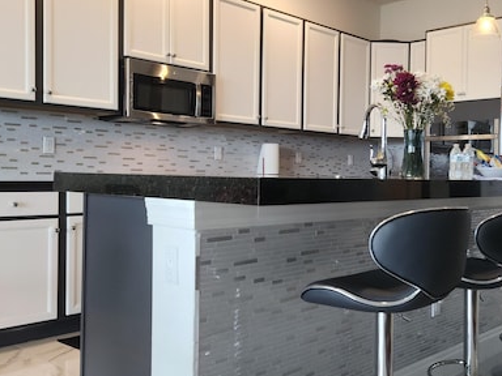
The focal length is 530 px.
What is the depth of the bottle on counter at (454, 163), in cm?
265.1
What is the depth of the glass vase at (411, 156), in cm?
231.8
